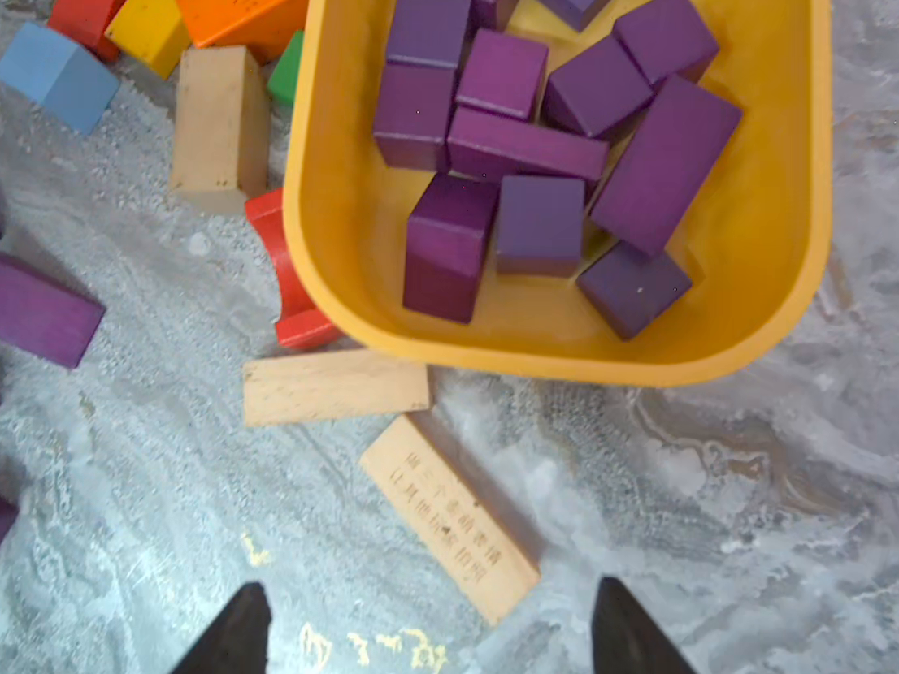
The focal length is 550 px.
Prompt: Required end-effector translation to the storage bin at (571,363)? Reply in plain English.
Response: The storage bin at (571,363) is 42 millimetres to the right, 2 millimetres up and 72 millimetres forward.

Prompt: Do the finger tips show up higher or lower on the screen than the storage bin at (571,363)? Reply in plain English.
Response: The finger tips are lower in the picture.

